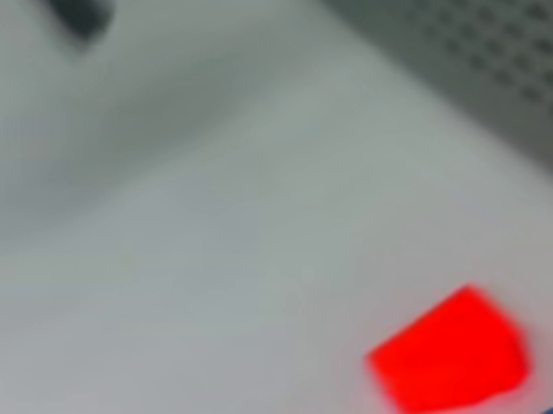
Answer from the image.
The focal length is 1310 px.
Estimate the red block's real width, not how big it looks in the image. (Unit: cm) Digits only.
2.3
how big is the red block lengthwise
(Unit: cm) Digits only.
3.4
